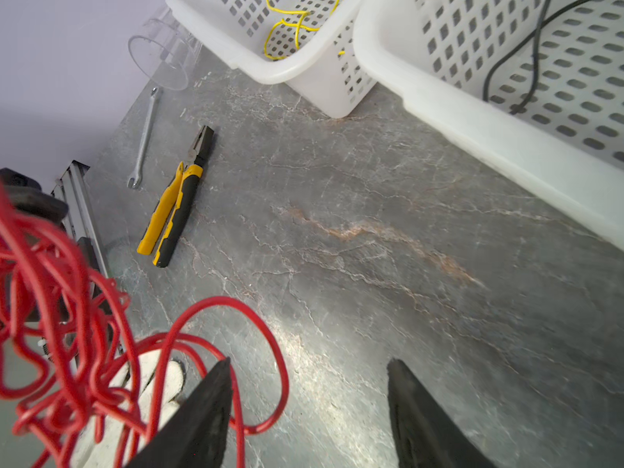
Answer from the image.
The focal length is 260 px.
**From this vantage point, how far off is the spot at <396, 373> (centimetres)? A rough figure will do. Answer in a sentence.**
The z-distance from the camera to the spot at <396, 373> is 9 cm.

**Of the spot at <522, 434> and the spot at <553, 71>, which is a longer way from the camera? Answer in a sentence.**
Of the spot at <522, 434> and the spot at <553, 71>, the one sitting further away is the spot at <553, 71>.

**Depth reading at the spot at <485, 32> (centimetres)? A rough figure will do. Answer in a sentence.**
The distance between the camera and the spot at <485, 32> comes out to 18 cm.

